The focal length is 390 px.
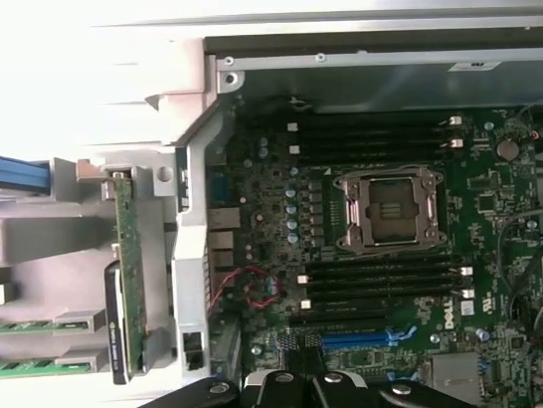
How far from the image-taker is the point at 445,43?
221 millimetres

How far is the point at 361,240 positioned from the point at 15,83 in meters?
0.36

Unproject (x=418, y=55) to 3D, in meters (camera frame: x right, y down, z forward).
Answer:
(0.085, -0.086, 0.223)

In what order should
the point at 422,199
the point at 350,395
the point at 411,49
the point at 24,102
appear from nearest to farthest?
the point at 350,395 < the point at 411,49 < the point at 422,199 < the point at 24,102

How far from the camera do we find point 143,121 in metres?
0.38

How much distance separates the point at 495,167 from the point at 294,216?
195 mm

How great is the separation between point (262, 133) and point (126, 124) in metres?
0.13

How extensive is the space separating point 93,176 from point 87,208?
131 millimetres

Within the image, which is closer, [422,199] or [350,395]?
[350,395]

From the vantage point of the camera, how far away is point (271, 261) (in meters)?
0.36

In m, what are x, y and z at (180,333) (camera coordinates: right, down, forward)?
(-0.048, 0.069, 0.210)

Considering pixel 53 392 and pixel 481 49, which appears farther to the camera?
pixel 53 392

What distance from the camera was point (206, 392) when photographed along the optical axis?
0.10 m

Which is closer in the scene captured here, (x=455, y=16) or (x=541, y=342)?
(x=541, y=342)

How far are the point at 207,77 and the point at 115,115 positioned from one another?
0.20 m

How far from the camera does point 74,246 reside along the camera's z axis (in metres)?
0.33

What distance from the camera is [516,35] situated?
0.22 meters

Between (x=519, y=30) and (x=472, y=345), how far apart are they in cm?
27.5

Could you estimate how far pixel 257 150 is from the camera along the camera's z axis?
36.1cm

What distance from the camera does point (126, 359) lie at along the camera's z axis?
29.8 cm

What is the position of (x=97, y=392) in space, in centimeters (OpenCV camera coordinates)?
(-16.5, 17.9, 37.3)

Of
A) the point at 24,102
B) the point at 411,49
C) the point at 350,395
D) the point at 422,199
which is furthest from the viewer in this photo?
the point at 24,102

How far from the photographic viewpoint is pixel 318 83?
0.28 meters
